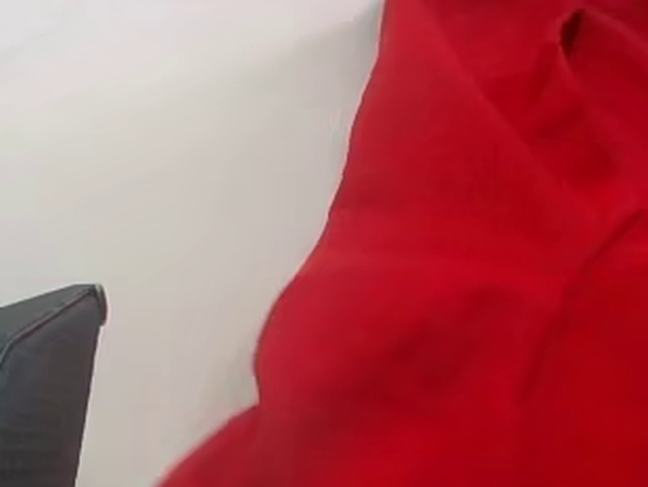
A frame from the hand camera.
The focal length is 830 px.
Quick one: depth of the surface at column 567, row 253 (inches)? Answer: Roughly 8.8 in.
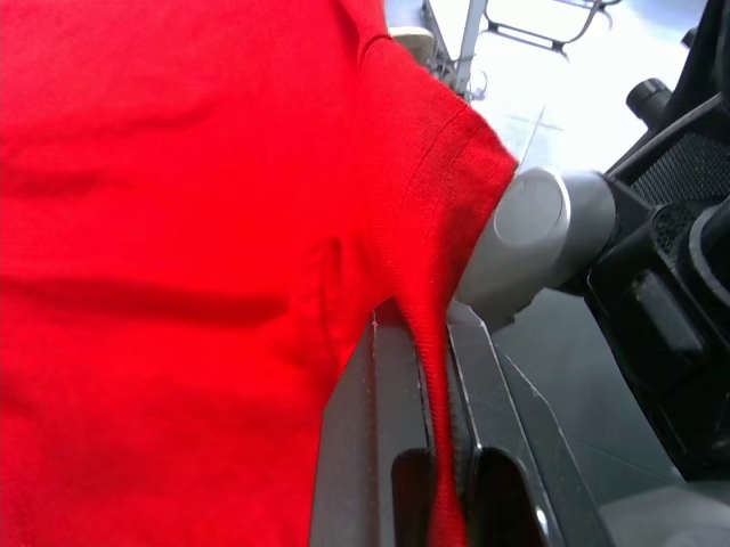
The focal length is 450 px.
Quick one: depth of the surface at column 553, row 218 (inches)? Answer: Roughly 11.8 in.
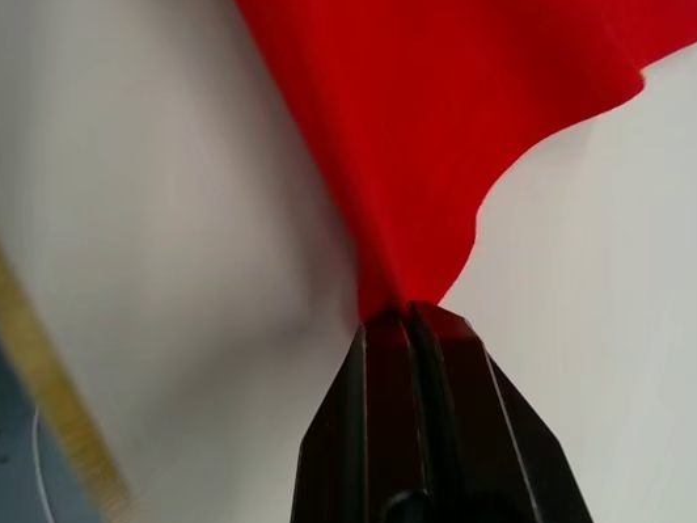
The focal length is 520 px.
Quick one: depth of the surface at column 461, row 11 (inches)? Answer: Roughly 4.3 in.
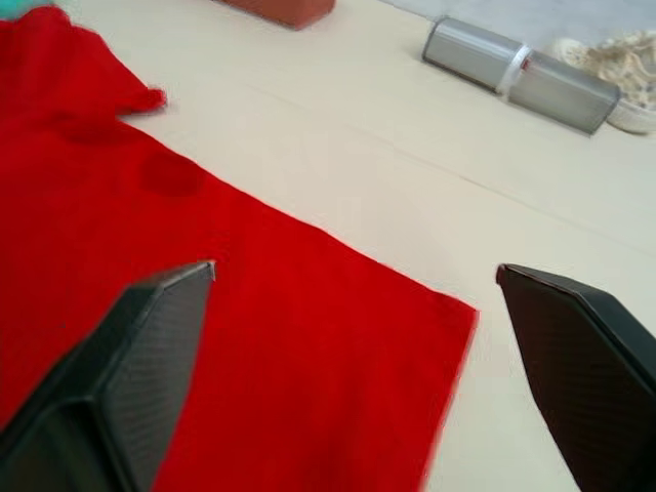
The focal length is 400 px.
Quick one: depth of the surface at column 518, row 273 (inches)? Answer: Roughly 3.5 in.
